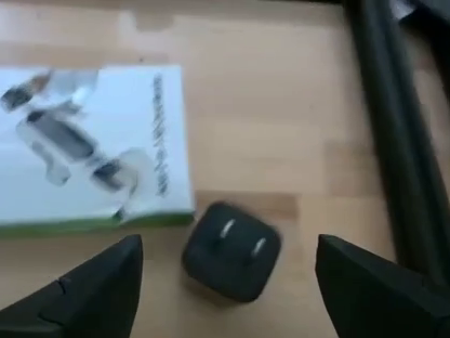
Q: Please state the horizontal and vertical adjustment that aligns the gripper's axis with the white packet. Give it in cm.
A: 7.8 cm to the left, then 1.5 cm up.
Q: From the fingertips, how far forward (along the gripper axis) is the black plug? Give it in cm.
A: Roughly 3.2 cm.
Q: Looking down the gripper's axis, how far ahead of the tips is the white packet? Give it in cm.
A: Roughly 6.8 cm.
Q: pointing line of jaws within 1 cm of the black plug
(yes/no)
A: No.
